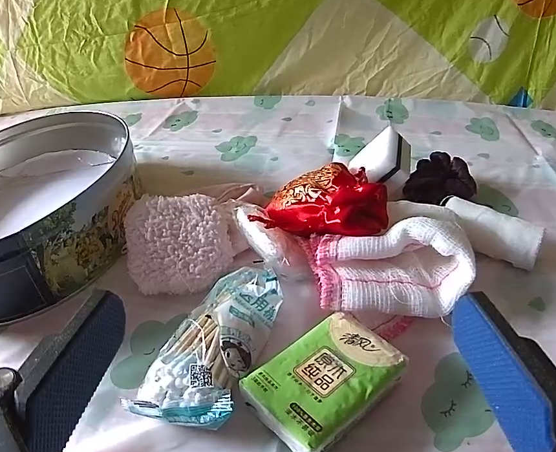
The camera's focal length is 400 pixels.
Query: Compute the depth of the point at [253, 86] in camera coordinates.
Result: About 561 mm.
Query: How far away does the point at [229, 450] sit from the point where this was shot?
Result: About 172 mm.
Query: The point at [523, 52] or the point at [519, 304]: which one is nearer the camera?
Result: The point at [519, 304].
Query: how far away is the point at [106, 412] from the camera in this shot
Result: About 189 mm.
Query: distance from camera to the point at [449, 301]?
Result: About 204 mm.
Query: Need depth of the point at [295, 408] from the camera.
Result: About 164 mm.
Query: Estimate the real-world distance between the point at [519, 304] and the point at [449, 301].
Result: About 67 mm.
